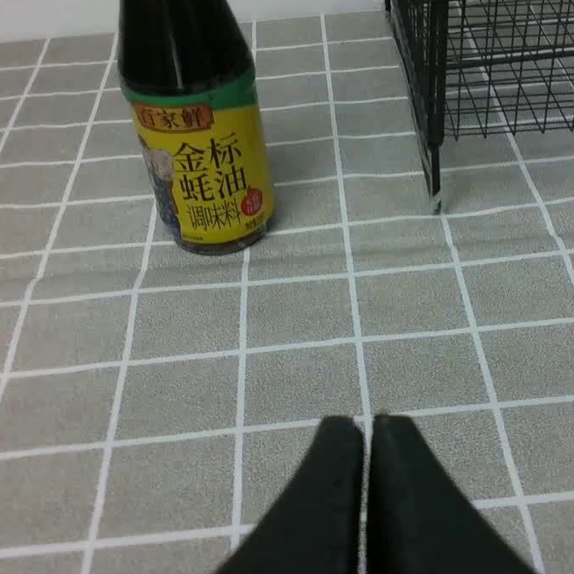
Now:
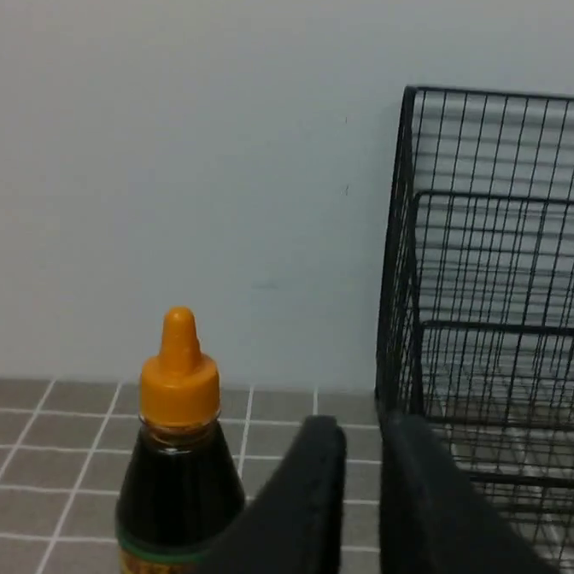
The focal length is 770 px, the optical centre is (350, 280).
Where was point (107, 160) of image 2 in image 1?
out of view
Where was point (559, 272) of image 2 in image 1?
out of view
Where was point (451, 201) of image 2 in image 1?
out of view
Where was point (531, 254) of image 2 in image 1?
out of view
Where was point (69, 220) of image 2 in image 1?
out of view
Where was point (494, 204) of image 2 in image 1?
out of view
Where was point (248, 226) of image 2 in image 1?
out of view
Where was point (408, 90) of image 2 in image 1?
out of view
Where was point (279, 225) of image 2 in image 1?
out of view
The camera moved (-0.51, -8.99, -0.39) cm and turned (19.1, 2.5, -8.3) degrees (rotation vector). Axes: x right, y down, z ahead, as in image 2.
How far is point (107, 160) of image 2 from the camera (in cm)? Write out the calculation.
Match in image 1: out of view, so can't triangulate
Estimated depth ≈ 50.9 cm
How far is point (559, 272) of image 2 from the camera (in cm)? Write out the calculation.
Match in image 1: out of view, so can't triangulate
Estimated depth ≈ 55.6 cm
